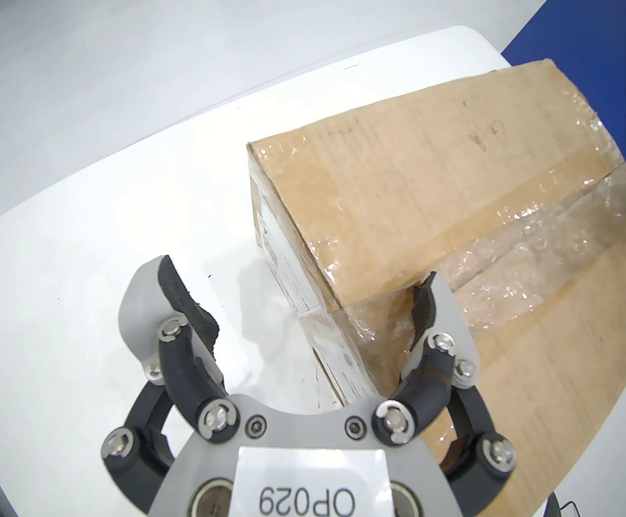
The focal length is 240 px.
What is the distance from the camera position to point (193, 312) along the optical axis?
94mm

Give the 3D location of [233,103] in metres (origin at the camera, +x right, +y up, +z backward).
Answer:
(-0.095, 0.218, -0.312)

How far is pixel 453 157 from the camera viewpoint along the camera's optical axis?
13.9 centimetres

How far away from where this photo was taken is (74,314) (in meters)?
0.23

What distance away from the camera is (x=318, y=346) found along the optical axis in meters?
0.21

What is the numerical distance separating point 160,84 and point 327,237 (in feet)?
4.58

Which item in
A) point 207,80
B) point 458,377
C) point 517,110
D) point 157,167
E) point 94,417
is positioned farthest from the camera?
point 207,80

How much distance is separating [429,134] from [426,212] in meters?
0.05

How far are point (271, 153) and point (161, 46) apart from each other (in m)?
1.56

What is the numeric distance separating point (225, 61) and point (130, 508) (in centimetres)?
155.1

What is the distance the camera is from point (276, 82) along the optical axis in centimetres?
112.2

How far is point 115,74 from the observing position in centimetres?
100.7

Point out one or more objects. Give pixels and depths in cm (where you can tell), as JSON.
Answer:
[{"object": "white label", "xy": [288, 273]}, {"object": "box", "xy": [440, 196], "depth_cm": 13.2}, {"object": "white table", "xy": [99, 220], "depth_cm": 25.1}]

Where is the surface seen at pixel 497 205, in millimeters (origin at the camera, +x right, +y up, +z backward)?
(118, 36, -138)

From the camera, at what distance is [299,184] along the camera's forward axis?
11.7cm

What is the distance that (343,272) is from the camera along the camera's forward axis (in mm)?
112

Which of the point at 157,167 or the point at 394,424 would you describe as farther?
the point at 157,167

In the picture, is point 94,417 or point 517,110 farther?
point 94,417
